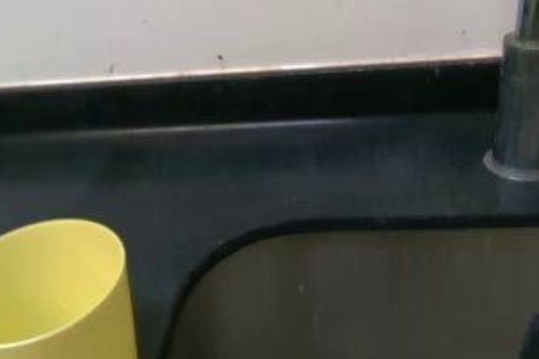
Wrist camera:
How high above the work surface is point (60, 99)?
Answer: 3.1 centimeters
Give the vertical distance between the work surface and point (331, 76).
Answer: 3.8 centimeters
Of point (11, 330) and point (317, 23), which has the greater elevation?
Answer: point (317, 23)
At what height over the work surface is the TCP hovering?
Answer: 16.7 centimeters
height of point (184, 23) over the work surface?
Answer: 8.7 centimeters
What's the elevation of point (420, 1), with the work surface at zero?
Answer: 9.0 centimeters
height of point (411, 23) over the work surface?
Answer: 7.2 centimeters
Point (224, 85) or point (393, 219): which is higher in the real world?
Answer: point (224, 85)
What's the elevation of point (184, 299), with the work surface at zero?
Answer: 0.0 centimeters
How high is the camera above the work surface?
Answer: 24.1 centimeters
